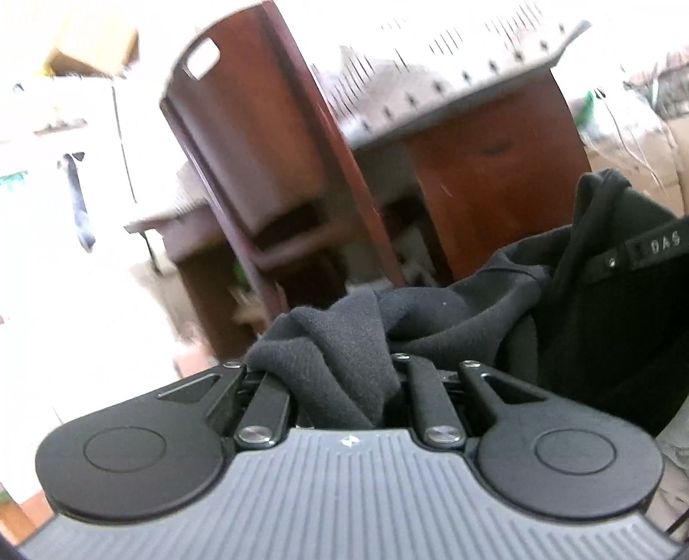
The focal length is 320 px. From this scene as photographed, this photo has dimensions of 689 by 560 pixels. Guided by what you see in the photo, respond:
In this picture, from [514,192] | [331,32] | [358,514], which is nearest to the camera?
[358,514]

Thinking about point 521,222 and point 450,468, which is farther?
point 521,222

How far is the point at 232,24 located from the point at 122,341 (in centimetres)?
134.3

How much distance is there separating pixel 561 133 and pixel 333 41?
19.30 inches

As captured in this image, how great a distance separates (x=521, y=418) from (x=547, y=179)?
2.169 ft

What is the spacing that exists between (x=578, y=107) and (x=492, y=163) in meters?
0.55

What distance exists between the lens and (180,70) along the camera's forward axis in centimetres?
51.2

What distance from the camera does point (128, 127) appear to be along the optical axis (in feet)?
4.24

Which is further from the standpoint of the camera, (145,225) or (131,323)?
(131,323)

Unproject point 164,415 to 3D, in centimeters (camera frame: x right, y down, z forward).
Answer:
(-4.4, 3.4, 6.2)

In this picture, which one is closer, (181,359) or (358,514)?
(358,514)

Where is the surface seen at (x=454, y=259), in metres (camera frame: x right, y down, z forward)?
(0.237, -0.031, 0.692)

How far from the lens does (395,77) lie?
1.620ft

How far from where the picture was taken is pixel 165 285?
1.45 m

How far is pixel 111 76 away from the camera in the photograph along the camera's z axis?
114.8 centimetres

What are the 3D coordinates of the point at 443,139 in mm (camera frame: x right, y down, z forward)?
(203, -285, 623)

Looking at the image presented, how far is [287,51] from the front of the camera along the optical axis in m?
0.43

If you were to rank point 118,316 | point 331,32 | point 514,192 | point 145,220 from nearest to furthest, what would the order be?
point 331,32, point 514,192, point 145,220, point 118,316

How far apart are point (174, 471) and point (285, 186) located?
2.133ft

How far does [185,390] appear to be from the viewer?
3.11 inches

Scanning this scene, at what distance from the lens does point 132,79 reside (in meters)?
1.29

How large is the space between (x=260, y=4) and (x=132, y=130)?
4.594ft

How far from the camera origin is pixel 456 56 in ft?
1.42
